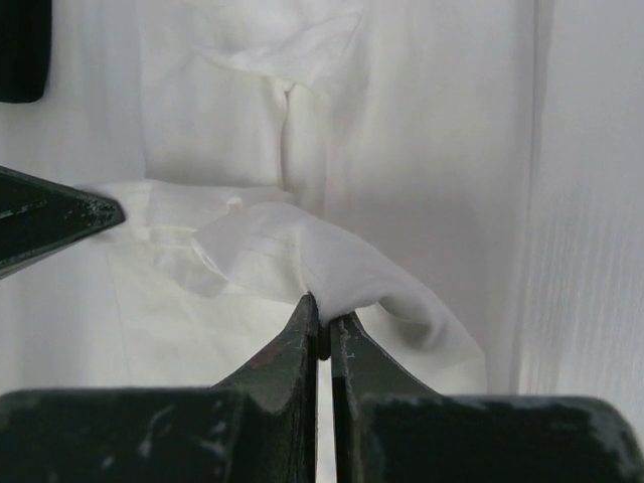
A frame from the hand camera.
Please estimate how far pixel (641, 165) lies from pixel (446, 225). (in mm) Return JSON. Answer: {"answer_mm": 75}
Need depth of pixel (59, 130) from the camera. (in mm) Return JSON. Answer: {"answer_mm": 359}
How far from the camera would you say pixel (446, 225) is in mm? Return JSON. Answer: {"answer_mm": 192}
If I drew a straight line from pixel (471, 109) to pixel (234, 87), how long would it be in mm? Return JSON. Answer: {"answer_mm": 138}
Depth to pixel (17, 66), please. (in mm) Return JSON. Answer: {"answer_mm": 350}
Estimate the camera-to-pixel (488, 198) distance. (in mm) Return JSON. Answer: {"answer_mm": 181}
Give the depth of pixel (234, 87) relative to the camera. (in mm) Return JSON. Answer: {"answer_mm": 253}
